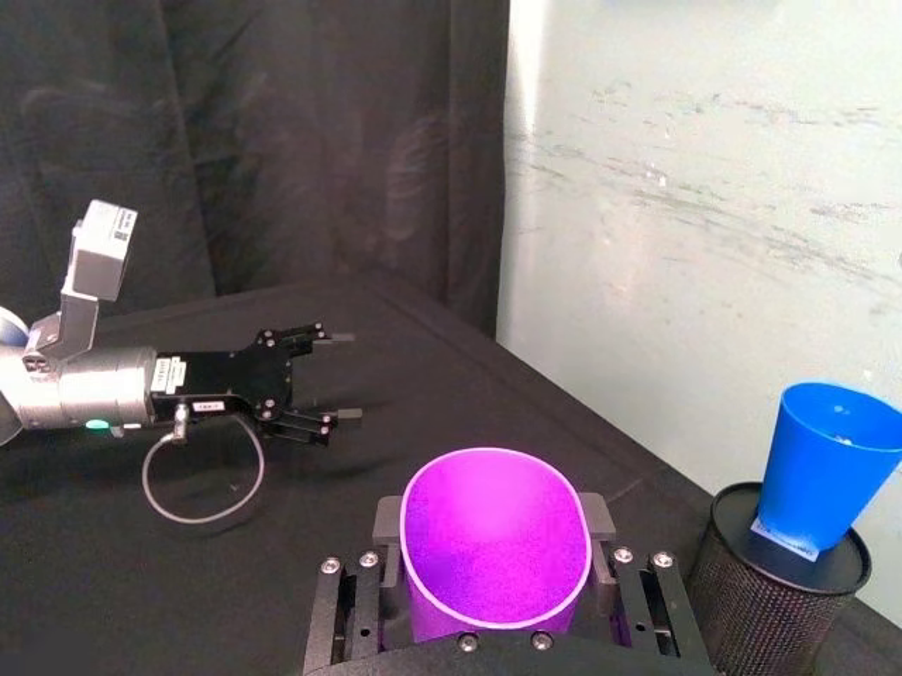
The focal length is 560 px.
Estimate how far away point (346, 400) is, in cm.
59.7
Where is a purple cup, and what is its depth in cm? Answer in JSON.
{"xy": [496, 548], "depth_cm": 17.1}
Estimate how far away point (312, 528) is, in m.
0.439
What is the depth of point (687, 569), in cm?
41.4
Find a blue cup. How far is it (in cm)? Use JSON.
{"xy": [799, 499], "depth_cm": 30.3}
